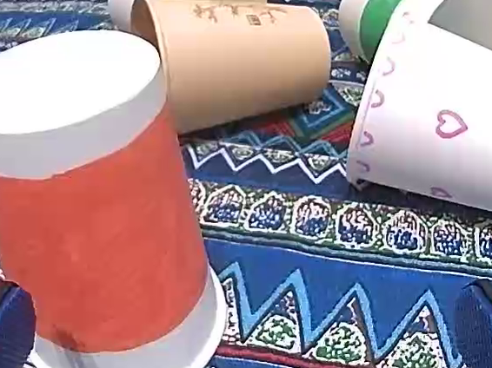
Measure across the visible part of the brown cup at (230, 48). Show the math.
Physical size ~ 5.4 cm
Endpoints: (230, 3), (230, 121)
Size in pixels = 121 - 3 = 118 px
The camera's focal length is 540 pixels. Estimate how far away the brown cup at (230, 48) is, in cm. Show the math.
Depth = focal length * physical size / size in pixels = 540 * 5.4 / 118 = 24.7 cm
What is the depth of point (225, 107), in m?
0.24
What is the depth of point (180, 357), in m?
0.15
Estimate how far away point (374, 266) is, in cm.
18.7
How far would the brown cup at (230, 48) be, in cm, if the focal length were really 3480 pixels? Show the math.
Depth = focal length * physical size / size in pixels = 3480 * 5.4 / 118 = 159.3 cm
